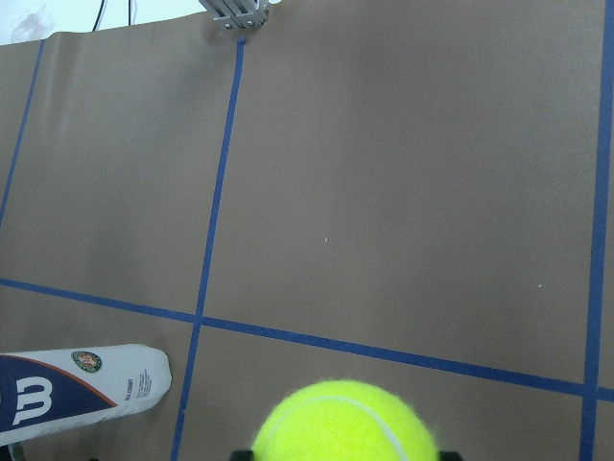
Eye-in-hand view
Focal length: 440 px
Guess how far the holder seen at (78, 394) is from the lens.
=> 38.7 centimeters
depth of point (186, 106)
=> 58.8 centimeters
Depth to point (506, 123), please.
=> 42.8 centimeters
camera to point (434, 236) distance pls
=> 43.4 centimeters
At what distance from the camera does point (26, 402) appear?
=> 34.4 centimeters
